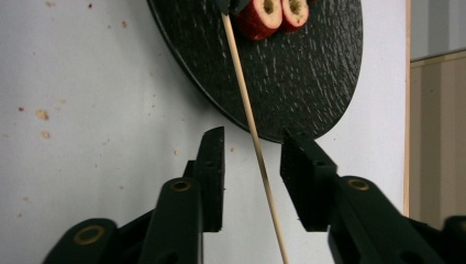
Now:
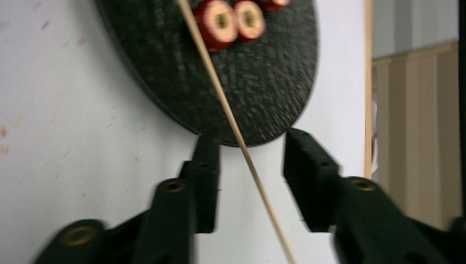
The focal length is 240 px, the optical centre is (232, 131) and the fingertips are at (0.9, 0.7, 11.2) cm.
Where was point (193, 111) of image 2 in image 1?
[237, 102]
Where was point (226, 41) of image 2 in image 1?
[272, 27]
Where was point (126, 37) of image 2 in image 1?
[172, 19]
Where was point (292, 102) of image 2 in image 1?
[335, 99]
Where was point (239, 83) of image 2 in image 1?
[281, 75]
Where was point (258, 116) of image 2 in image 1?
[301, 111]
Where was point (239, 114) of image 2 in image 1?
[280, 109]
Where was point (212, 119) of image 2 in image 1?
[255, 111]
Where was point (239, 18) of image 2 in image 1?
[284, 3]
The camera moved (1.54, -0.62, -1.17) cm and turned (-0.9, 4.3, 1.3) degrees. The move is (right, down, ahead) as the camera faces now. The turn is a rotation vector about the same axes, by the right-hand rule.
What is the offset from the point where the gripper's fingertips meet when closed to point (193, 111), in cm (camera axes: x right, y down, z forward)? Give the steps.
In image 1: (237, 102)
Lens distortion: small
Corrected for the turn = (237, 102) rotated by (0.9, -4.3, -1.3) degrees = (218, 98)
Disparity in x = 218 - 193 = 25 px
Pixels from centre = 218 - 232 = -14 px
Depth = (focal length × move right - pixels from centre × move ahead) / disparity = (240 × 1.54 - (-14) × (-1.17)) / 25 = (369.6 - 16.38) / 25 = 353.22 / 25 = 14.1 cm
Right of the camera = (x - centre x) × depth / focal length = (193 - 232) × 14.1 / 240 = -2.3 cm
Down from the camera = (y - centre y) × depth / focal length = (111 - 131) × 14.1 / 240 = -1.2 cm
From the fingertips = (right, down, depth) - fingertips = (-2.3, -1.2, 14.1) - (0.9, 0.7, 11.2) = (-3.2, -1.9, 2.9) cm
Is that point where the fingertips would close? no
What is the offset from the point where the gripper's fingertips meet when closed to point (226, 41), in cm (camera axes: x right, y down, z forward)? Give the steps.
In image 1: (272, 27)
Lens distortion: small
Corrected for the turn = (272, 27) rotated by (0.9, -4.3, -1.3) degrees = (251, 23)
Disparity in x = 251 - 226 = 25 px
Pixels from centre = 251 - 232 = 19 px
Depth = (focal length × move right - pixels from centre × move ahead) / disparity = (240 × 1.54 - 19 × (-1.17)) / 25 = (369.6 - (-22.23)) / 25 = 391.83 / 25 = 15.7 cm
Right of the camera = (x - centre x) × depth / focal length = (226 - 232) × 15.7 / 240 = -0.4 cm
Down from the camera = (y - centre y) × depth / focal length = (41 - 131) × 15.7 / 240 = -5.9 cm
From the fingertips = (right, down, depth) - fingertips = (-0.4, -5.9, 15.7) - (0.9, 0.7, 11.2) = (-1.3, -6.6, 4.5) cm
Is that point where the fingertips would close? no
